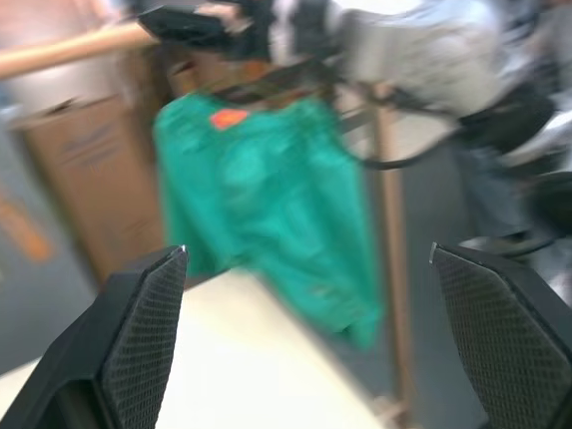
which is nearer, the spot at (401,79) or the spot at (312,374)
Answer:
the spot at (401,79)
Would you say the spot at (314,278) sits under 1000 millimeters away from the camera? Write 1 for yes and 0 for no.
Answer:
1
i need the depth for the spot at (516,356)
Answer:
approx. 72 millimeters
